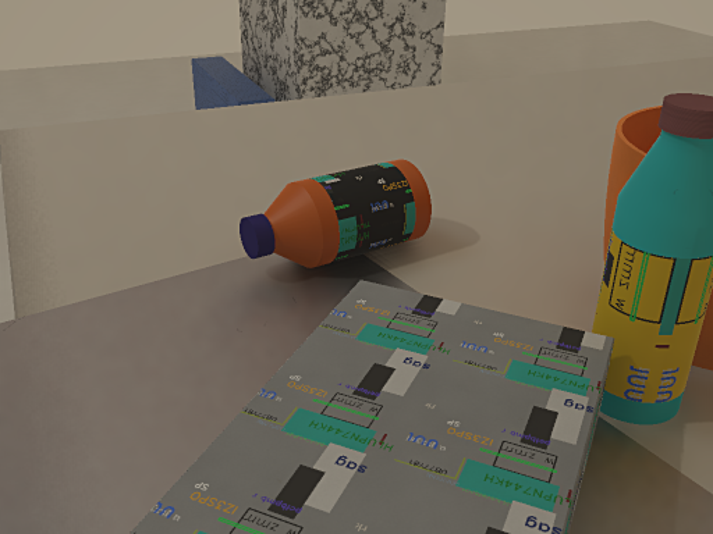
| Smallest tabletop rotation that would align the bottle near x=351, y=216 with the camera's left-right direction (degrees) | 33 |
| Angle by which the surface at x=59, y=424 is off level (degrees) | 0 |
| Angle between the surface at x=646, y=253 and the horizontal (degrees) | 89 |
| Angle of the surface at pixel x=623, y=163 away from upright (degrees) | 1 |
